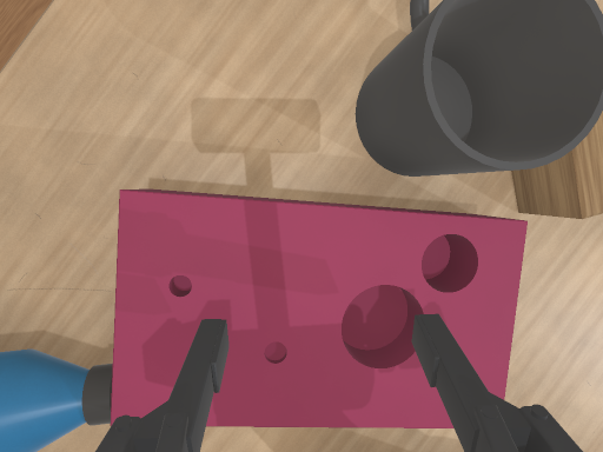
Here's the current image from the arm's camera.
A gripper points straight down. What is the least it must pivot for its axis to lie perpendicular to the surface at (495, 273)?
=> 0°
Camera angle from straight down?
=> 9°
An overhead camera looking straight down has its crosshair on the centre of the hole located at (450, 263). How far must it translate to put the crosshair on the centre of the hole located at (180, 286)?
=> 13.2 cm
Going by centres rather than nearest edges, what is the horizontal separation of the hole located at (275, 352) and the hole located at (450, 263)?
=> 9.7 cm
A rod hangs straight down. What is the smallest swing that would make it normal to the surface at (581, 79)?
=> 90°
